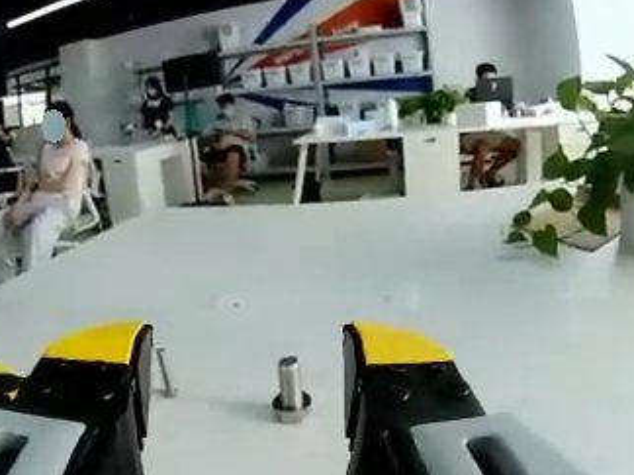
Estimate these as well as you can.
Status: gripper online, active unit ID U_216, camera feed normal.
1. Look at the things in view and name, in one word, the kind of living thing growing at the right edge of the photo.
Plant
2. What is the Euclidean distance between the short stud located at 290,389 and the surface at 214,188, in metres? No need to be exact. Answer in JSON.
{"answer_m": 4.1}
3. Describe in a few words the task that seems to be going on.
Picking up a bolt
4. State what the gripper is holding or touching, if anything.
Nothing, the jaws are open
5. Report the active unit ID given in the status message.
U_216
